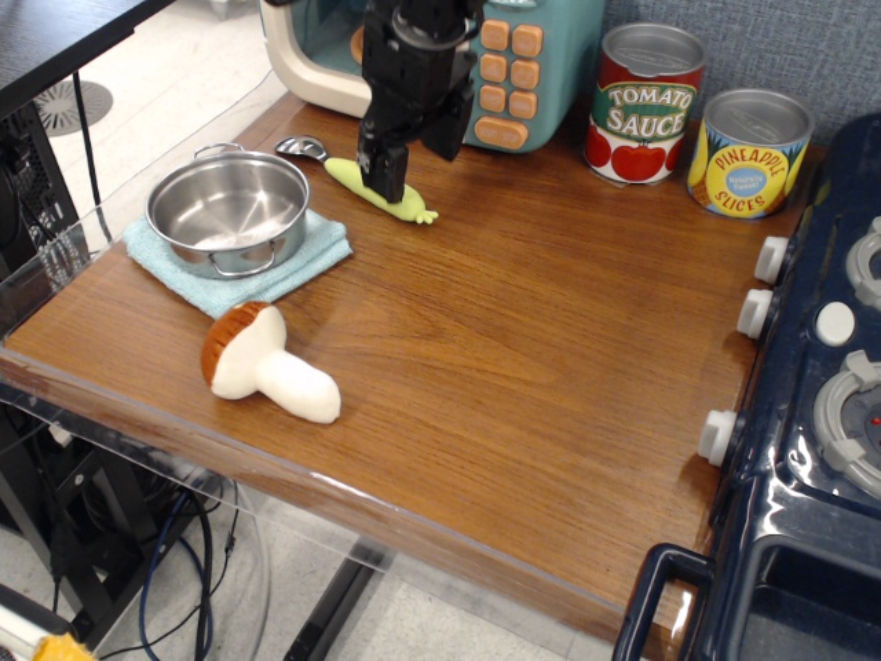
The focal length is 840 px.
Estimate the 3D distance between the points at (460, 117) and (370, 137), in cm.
8.0
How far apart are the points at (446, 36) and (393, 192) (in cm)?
10.2
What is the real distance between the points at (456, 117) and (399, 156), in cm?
6.2
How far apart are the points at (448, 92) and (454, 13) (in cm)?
6.7
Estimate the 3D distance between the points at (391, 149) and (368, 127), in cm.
2.0
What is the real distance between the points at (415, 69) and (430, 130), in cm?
8.7
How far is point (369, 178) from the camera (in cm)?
51.4
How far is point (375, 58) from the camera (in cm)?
46.8
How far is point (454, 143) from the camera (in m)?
0.537
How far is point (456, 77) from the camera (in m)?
0.496
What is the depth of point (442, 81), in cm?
46.9
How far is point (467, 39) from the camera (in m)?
0.446
